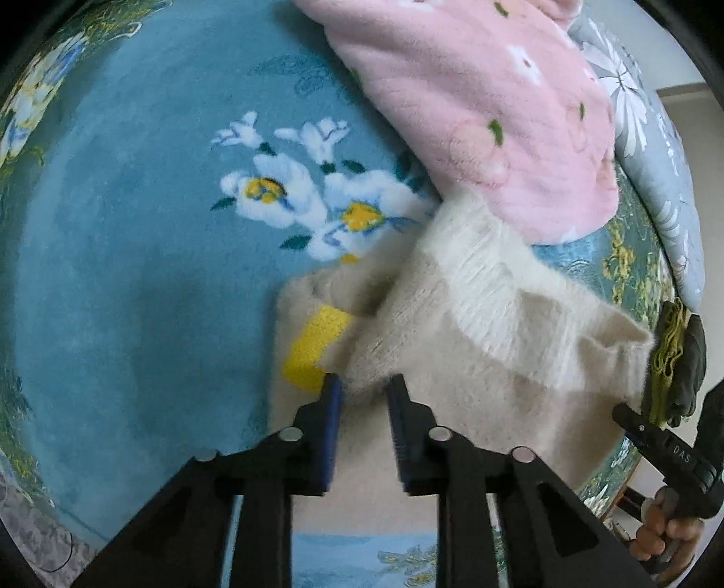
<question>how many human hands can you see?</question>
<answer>there's just one, at the lower right edge.</answer>
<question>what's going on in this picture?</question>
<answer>a black two-fingered gripper is over a partly folded, fuzzy beige piece of fabric on a blue flowery blanket, with a pink fluffy cloth next to it and a hand holding a black device off to the right.</answer>
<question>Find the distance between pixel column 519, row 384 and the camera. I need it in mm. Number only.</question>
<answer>145</answer>
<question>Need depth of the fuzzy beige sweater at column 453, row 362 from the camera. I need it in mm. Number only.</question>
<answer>140</answer>
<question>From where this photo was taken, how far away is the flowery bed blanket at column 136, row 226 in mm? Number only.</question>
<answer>125</answer>
